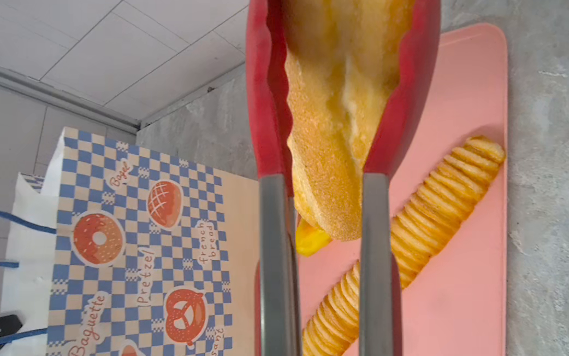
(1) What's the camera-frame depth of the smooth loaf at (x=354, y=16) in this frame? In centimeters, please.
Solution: 12 cm
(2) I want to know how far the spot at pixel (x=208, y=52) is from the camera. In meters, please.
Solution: 0.71 m
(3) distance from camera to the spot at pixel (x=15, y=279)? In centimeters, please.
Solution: 43 cm
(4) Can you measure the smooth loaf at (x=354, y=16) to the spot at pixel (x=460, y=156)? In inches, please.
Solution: 12 in
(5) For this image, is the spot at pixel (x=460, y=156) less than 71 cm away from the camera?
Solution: yes
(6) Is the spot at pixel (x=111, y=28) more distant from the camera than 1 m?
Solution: no
